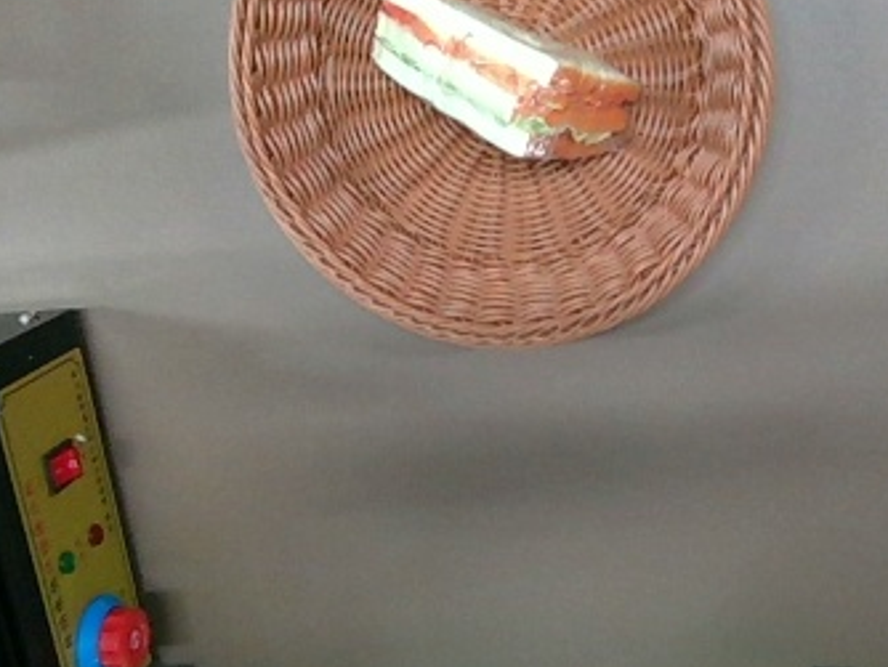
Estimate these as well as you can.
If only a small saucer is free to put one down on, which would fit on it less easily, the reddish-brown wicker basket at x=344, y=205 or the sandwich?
the reddish-brown wicker basket
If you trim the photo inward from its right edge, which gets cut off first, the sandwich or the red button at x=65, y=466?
the sandwich
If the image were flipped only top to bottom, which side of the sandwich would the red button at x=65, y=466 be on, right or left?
left
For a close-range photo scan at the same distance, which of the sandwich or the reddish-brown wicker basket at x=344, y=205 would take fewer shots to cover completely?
the sandwich
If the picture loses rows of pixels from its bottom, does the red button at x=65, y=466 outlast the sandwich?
no
